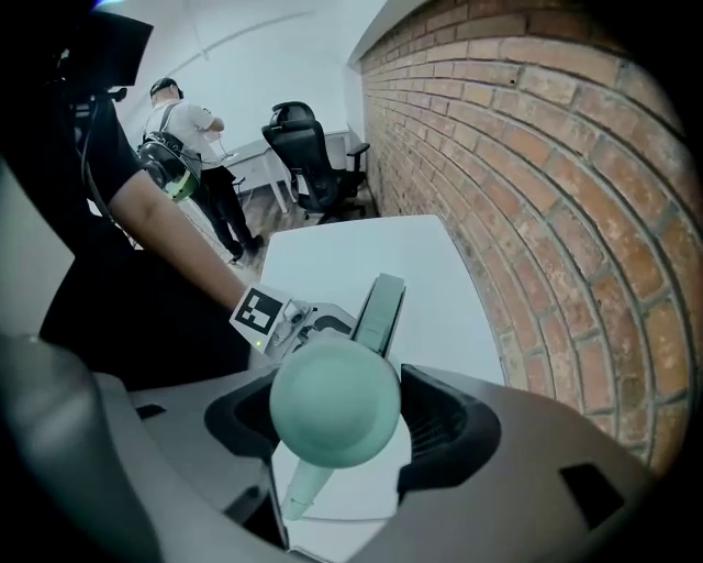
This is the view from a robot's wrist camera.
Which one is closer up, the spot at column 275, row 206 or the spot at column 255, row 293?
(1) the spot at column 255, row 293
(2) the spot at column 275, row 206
(1)

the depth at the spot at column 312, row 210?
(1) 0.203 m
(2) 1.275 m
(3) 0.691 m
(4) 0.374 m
(2)

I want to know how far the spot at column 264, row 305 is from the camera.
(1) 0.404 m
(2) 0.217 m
(2)

